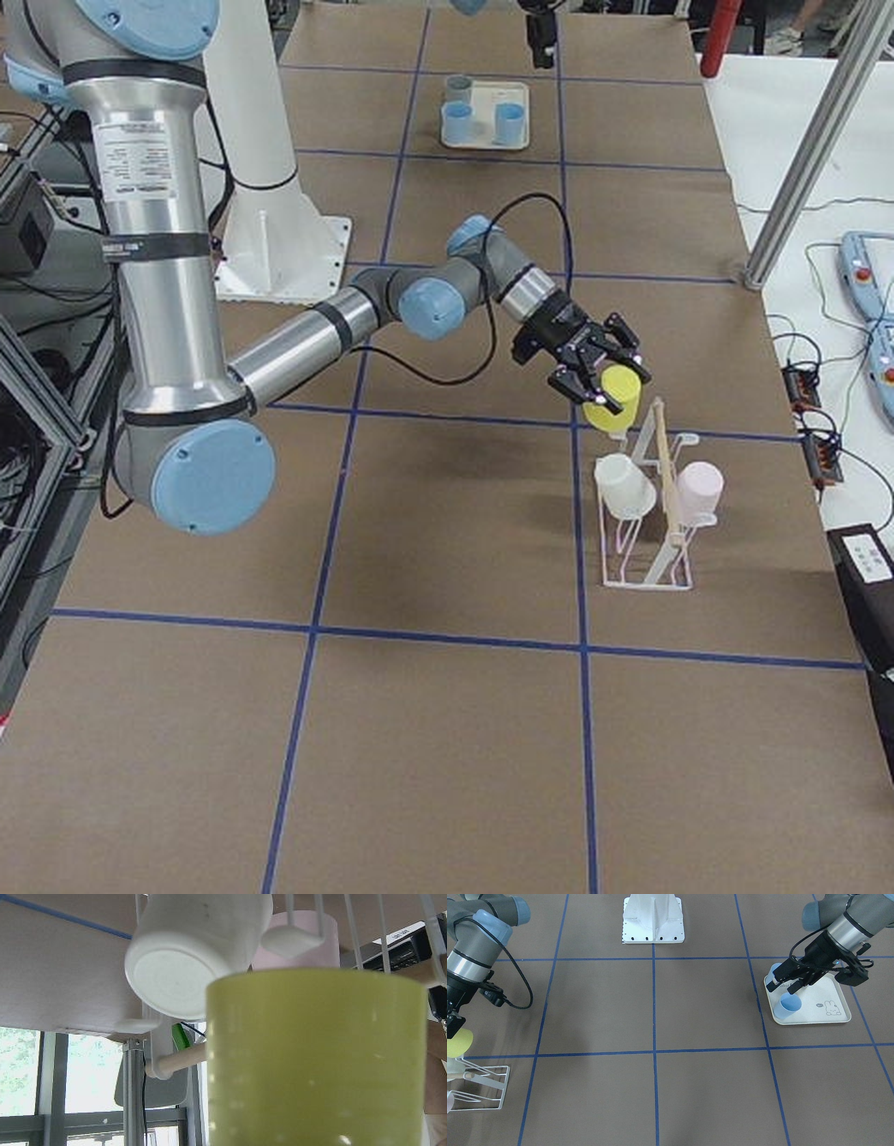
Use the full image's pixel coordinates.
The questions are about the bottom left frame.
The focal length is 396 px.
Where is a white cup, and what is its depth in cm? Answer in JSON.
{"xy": [197, 930], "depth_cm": 18.4}
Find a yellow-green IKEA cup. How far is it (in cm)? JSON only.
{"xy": [317, 1076], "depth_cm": 10.9}
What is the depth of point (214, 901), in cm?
20.2
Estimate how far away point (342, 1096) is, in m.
0.11
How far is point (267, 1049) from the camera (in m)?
0.11
